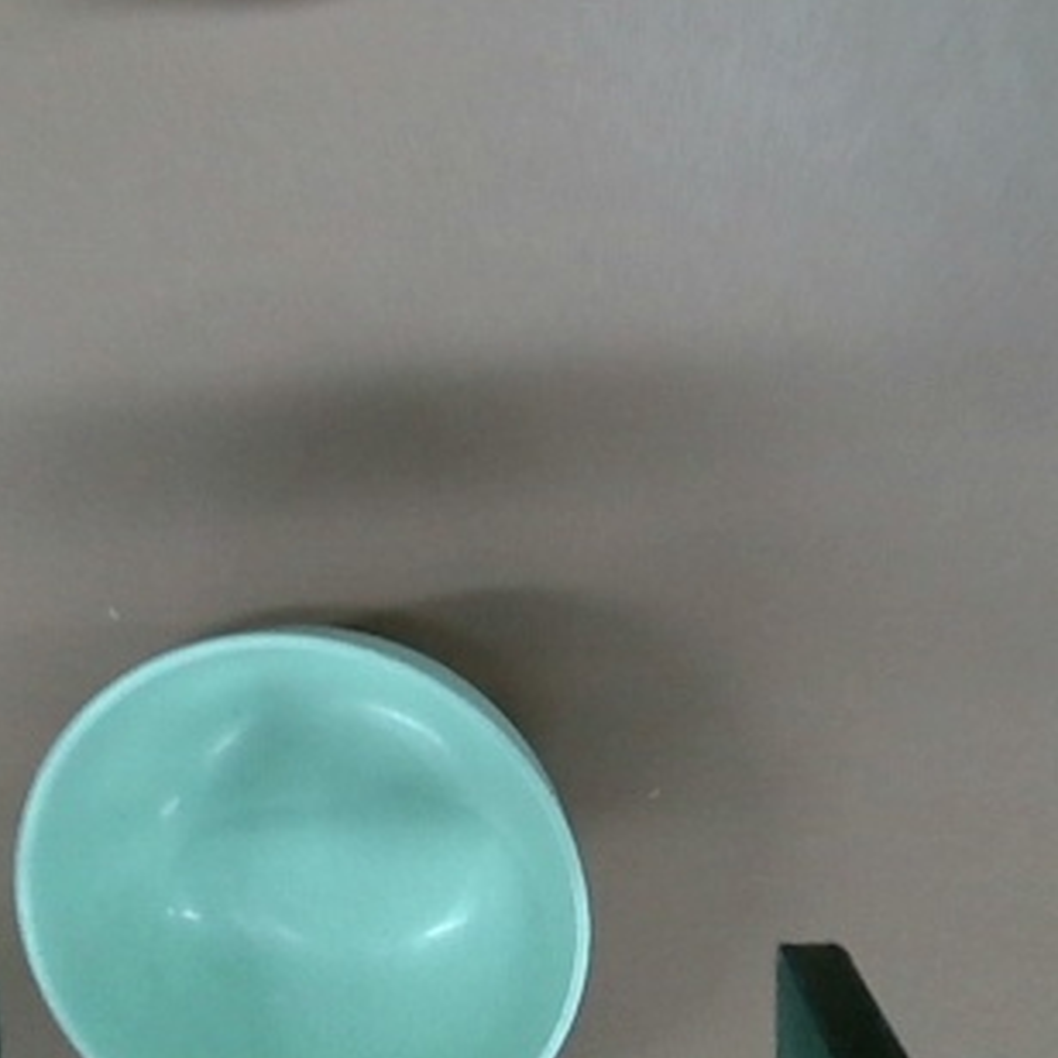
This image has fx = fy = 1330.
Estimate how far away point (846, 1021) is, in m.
0.127
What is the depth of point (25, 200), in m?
0.334
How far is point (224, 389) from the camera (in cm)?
33.6
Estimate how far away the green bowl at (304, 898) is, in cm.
31.7
